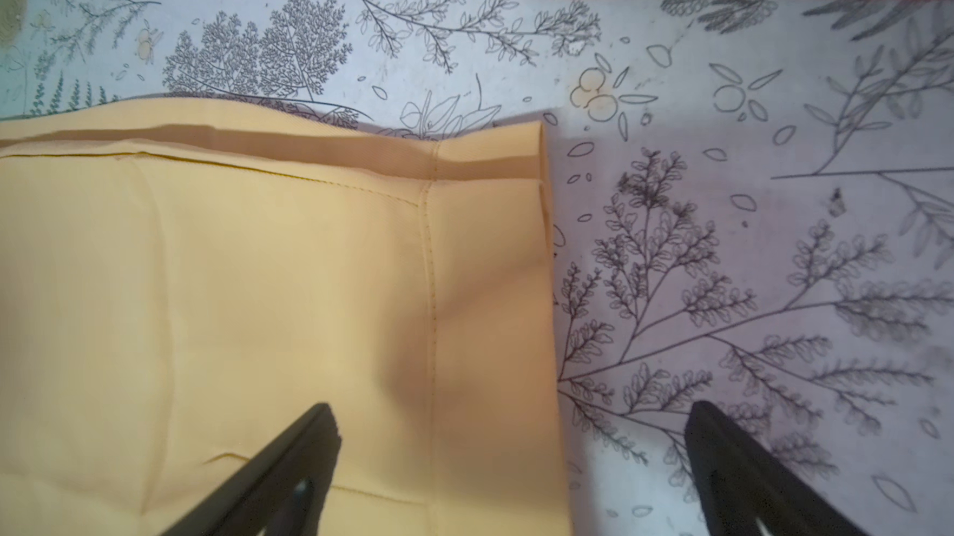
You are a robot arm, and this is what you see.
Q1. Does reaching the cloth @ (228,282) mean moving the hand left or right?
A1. I'm going with left.

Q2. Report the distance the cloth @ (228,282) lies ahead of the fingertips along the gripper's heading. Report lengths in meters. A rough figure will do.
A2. Looks like 0.05m.

